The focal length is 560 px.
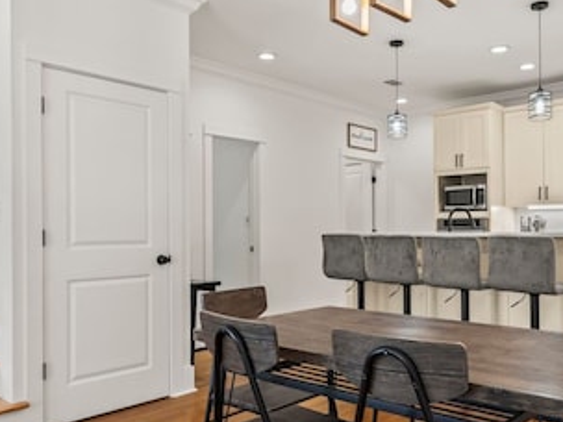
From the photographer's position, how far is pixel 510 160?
6039 millimetres

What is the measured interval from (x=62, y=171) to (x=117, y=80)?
69 centimetres

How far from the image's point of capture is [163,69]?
12.8ft

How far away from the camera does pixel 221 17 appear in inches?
174

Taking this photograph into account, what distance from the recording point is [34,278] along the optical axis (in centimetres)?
326

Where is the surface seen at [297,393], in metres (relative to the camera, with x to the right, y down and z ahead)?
(0.07, 0.78, 2.37)

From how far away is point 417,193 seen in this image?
291 inches

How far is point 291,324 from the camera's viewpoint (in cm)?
231

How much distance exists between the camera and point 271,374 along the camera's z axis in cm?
224

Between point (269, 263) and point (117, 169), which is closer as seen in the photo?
point (117, 169)

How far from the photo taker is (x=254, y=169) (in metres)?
6.01

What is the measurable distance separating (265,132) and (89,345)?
3225mm

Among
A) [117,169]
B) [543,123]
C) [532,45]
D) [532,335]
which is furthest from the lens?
[543,123]

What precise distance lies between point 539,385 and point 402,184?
6.34 meters

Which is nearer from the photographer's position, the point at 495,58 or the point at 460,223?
the point at 495,58

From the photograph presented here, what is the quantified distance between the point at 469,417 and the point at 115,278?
2.39 meters

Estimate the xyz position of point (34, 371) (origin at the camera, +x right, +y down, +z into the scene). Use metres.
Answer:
(-1.37, 0.90, 3.23)

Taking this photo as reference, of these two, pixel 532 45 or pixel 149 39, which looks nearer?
pixel 149 39

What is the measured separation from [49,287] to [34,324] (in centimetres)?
22

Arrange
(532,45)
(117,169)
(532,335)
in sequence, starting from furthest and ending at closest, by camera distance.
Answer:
(532,45) > (117,169) > (532,335)

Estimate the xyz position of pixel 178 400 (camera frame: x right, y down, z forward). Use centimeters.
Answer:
(-68, 128, 380)

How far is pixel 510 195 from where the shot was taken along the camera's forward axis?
601 centimetres

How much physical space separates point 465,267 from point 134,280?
2079 millimetres
